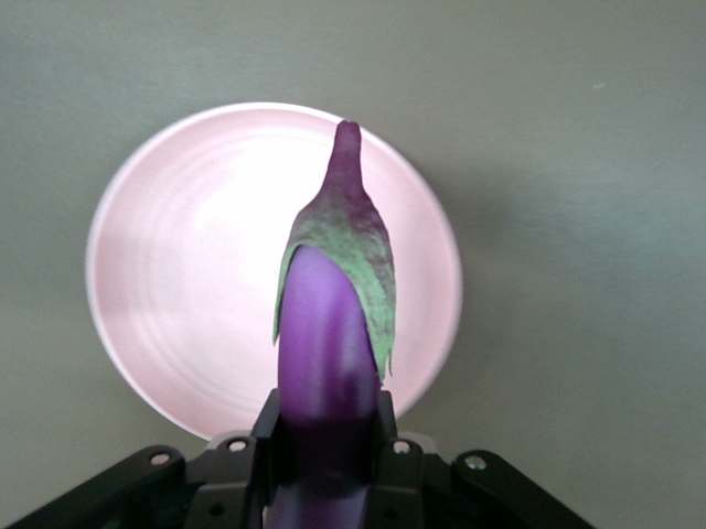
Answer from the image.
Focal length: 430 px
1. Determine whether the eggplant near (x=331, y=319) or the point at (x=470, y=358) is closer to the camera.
The eggplant near (x=331, y=319)
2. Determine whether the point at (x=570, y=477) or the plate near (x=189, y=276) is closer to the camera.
The plate near (x=189, y=276)
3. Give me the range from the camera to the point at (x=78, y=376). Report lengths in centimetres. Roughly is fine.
27 cm
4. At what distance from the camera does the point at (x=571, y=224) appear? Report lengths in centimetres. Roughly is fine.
25 cm
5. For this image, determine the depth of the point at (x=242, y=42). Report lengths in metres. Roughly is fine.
0.22 m
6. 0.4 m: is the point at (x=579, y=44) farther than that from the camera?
No
